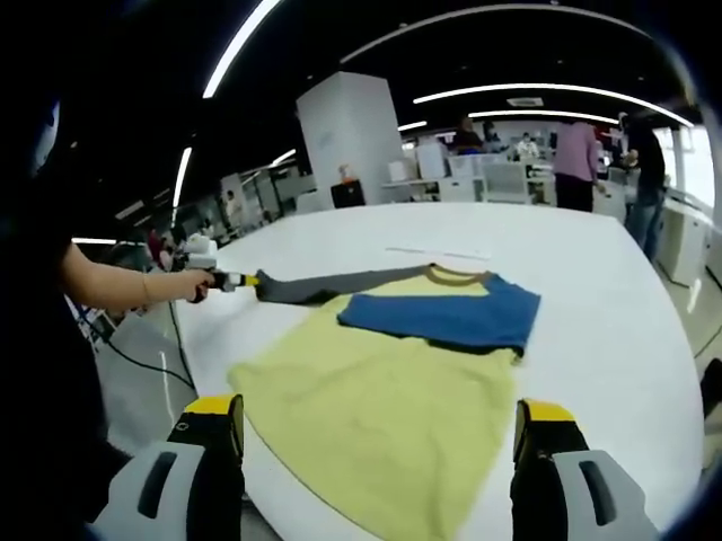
- Range to the spot at [415, 136]? Reply in plain English.
- 464.7 centimetres.
- Which is at a greater distance from the camera, the spot at [529, 267] or the spot at [361, 116]? Reply in plain English.
- I think the spot at [361, 116].
- Which one is more in the foreground, the spot at [260, 344] or the spot at [239, 441]? Reply in plain English.
- It's the spot at [239, 441].
- What's the depth of the spot at [311, 455] in this frame? Reply in plain English.
- Approximately 19.3 centimetres.
- What's the range from the camera to the spot at [353, 107]? Reply in plain English.
- It's 249.1 centimetres away.
- What is the direct line distance between the spot at [361, 116] and the spot at [353, 107]? Reply in plain English.
- Roughly 17.6 centimetres.
- The spot at [239, 441] to the spot at [415, 136], how far? Reply in plain English.
- Roughly 591.3 centimetres.
